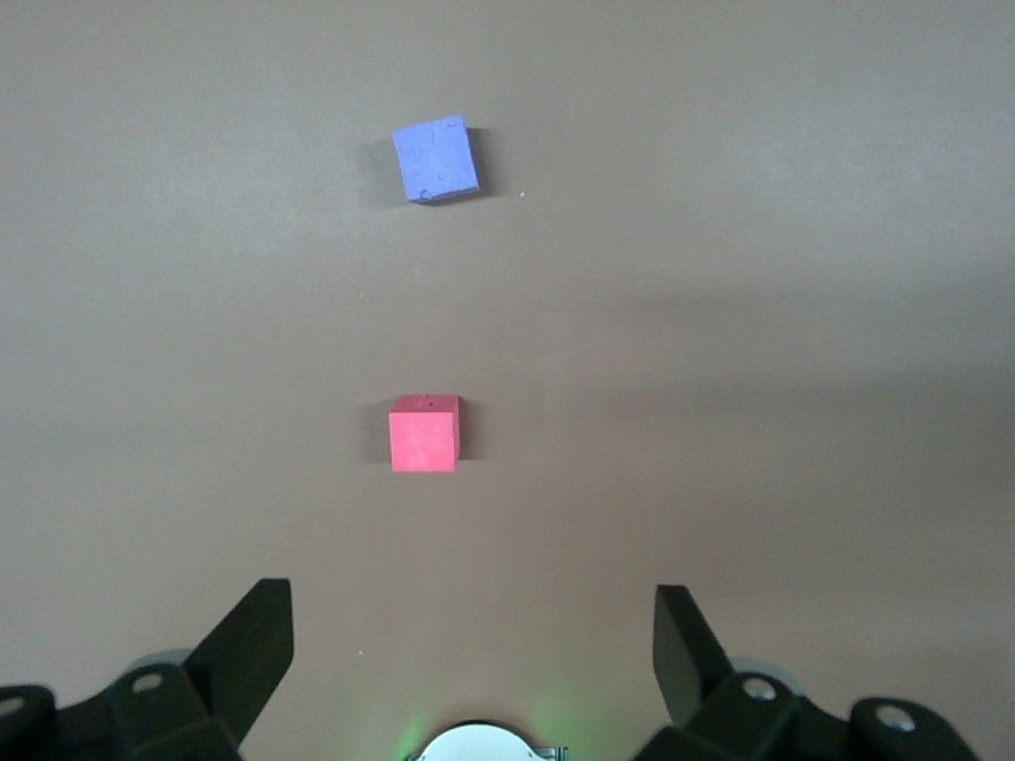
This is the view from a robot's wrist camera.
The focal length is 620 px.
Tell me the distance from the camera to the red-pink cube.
57.3cm
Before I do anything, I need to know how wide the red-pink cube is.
6.2cm
